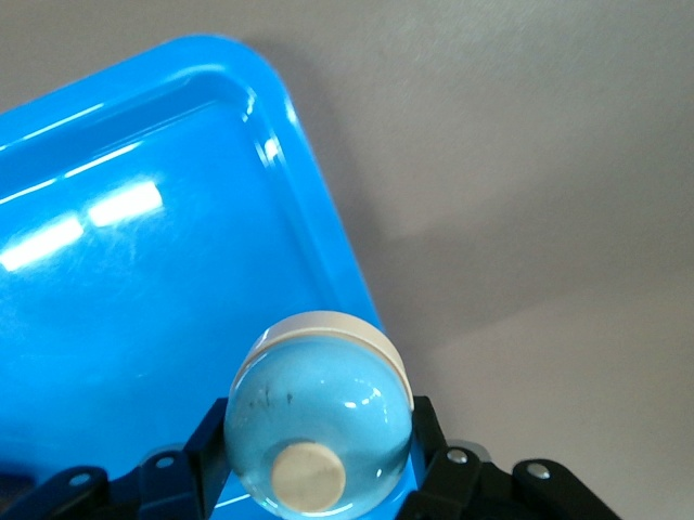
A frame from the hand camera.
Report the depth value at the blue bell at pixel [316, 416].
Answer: Estimated at 113 mm.
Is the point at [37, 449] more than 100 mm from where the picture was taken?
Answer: yes
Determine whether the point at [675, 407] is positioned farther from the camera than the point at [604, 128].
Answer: yes
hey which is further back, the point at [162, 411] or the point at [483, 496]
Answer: I'd go with the point at [162, 411].
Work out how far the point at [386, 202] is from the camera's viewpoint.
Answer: I'd estimate 219 mm.
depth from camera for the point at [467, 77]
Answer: The camera is 204 mm from the point at [467, 77].
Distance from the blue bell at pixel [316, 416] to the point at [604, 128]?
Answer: approx 203 mm
